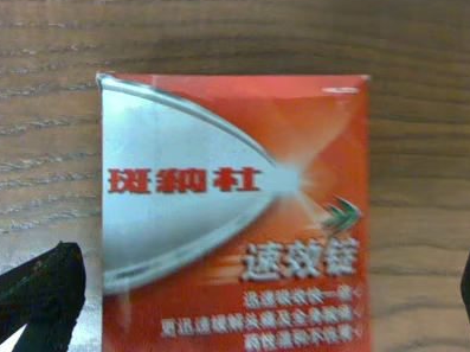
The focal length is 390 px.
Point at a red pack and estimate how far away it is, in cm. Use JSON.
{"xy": [235, 158], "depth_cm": 9.4}
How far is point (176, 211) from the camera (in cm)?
9.1
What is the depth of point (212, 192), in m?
0.092
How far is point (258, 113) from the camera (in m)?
0.096
